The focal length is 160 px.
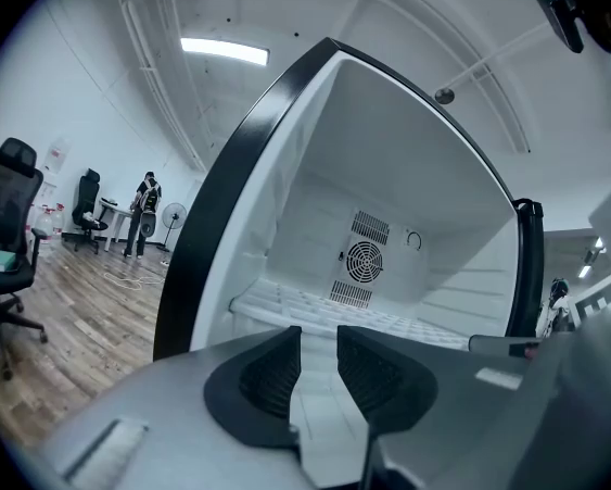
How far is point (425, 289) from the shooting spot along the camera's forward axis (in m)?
0.297

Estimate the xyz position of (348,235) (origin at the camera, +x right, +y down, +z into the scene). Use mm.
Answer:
(79, -18, 291)

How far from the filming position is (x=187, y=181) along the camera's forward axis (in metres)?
3.626

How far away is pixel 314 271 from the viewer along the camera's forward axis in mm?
274

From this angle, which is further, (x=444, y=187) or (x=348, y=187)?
(x=348, y=187)

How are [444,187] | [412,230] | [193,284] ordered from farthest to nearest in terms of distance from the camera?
[412,230] > [444,187] > [193,284]

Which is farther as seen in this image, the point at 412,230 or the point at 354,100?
the point at 412,230

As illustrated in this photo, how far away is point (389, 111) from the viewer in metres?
0.131

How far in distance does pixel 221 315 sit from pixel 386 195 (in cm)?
29.1

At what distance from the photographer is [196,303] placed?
0.064 meters

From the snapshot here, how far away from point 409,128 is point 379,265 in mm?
236

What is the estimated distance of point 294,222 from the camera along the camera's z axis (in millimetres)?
271

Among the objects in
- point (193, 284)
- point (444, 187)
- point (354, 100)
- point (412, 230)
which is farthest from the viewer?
point (412, 230)

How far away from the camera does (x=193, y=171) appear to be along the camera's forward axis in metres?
3.663

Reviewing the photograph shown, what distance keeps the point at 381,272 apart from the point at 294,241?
179 millimetres

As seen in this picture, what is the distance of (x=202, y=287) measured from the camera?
0.215 feet

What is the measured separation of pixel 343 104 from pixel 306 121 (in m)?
0.083

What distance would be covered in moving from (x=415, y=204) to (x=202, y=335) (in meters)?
0.331

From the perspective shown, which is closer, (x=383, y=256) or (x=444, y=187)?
(x=444, y=187)

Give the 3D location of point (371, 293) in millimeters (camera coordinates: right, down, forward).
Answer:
(127, 95, 293)

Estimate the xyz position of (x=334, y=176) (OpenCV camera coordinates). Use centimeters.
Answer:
(4.8, -11.7, 26.4)

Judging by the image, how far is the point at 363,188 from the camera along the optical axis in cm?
27.0

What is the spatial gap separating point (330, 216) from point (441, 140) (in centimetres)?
20.0
